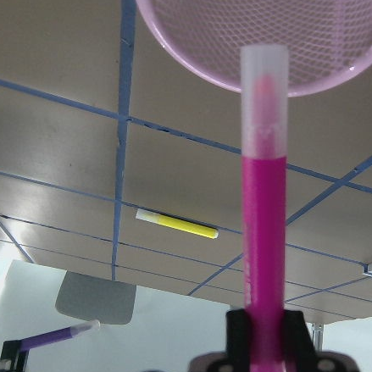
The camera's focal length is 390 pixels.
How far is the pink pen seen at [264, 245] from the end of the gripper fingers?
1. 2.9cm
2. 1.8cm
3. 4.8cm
3
